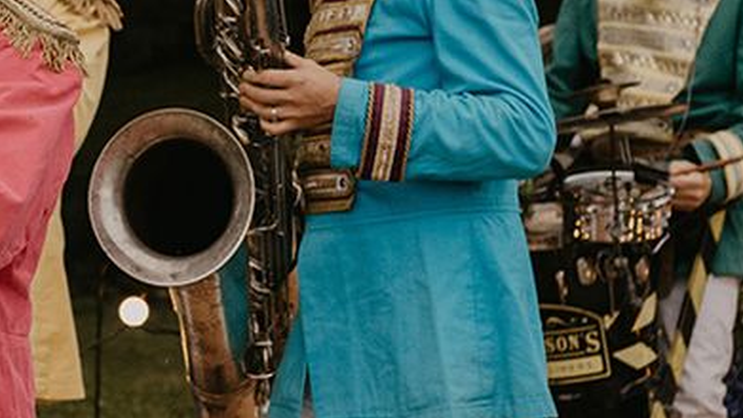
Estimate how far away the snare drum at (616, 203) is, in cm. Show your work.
Opposite edges: (564, 207), (671, 207)
Physical size ≈ 25.5 cm
Size in pixels = 671 − 564 = 107 px
Focal length ≈ 2250 px
Depth = focal length × physical size / size in pixels = 2250 × 25.5 / 107 = 536.2 cm
